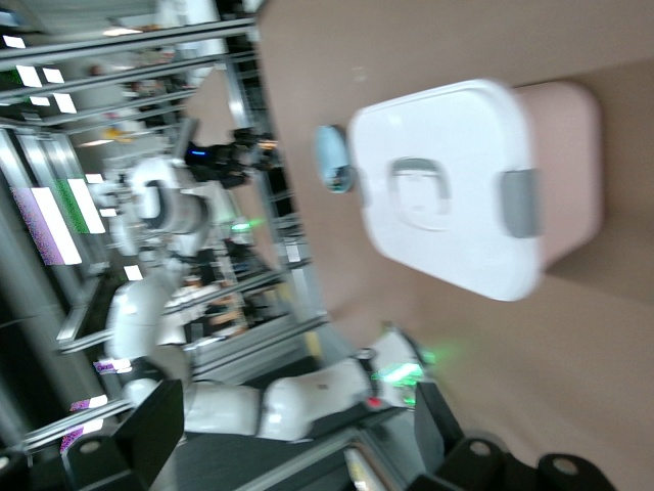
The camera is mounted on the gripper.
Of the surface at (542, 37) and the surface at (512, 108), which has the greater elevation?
surface at (512, 108)

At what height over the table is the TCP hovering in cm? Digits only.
41.6

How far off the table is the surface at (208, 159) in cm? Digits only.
36.5

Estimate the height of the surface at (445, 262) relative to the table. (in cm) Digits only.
15.3

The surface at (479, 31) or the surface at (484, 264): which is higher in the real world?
surface at (484, 264)

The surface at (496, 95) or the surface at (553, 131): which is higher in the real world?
surface at (496, 95)

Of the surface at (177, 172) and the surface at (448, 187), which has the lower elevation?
surface at (448, 187)

